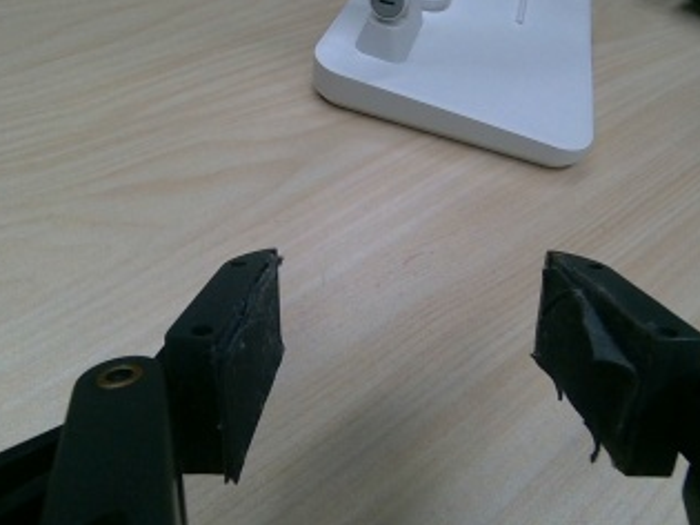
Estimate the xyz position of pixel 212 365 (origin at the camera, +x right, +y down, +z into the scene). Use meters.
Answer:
(-0.019, 0.015, 0.068)

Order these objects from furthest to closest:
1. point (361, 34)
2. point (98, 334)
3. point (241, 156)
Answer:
point (361, 34) → point (241, 156) → point (98, 334)

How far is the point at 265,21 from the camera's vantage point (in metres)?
0.24

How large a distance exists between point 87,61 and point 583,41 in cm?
23.5

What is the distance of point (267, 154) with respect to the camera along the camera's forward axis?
187 mm

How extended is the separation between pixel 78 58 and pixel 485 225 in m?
0.19

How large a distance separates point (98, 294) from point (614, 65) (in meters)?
0.27

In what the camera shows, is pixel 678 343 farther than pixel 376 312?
No

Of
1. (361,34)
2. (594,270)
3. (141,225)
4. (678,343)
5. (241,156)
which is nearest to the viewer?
(678,343)

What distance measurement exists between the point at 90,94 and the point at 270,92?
0.07 metres

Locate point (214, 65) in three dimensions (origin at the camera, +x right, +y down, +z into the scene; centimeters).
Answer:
(-6.0, -8.8, 21.8)

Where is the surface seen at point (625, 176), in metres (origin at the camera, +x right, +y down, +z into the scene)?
(0.117, -0.036, 0.199)

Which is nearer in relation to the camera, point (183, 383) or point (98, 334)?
point (183, 383)

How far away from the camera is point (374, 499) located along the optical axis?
0.12m

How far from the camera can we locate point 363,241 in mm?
165

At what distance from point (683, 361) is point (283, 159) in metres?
0.15

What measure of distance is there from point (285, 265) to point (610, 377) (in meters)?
0.10

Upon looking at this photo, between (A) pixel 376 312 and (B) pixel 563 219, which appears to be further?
(B) pixel 563 219

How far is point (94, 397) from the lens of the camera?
64mm

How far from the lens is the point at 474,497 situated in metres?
0.12

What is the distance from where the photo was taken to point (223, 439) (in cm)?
7.2

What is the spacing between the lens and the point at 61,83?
201 millimetres

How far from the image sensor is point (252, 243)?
0.16m
